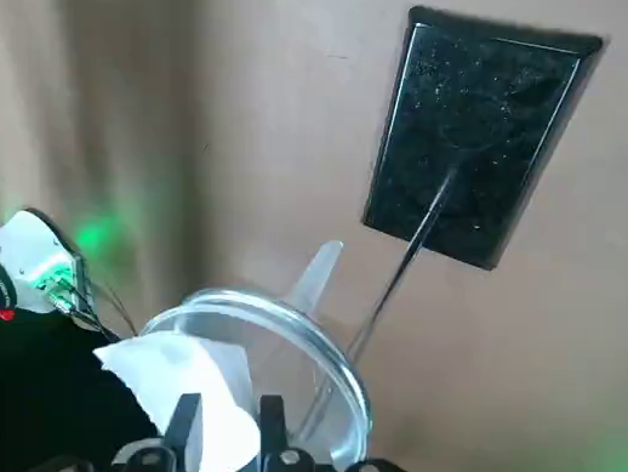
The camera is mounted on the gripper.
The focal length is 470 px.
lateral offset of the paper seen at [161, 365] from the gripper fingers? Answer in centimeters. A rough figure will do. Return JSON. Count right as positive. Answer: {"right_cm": -2}
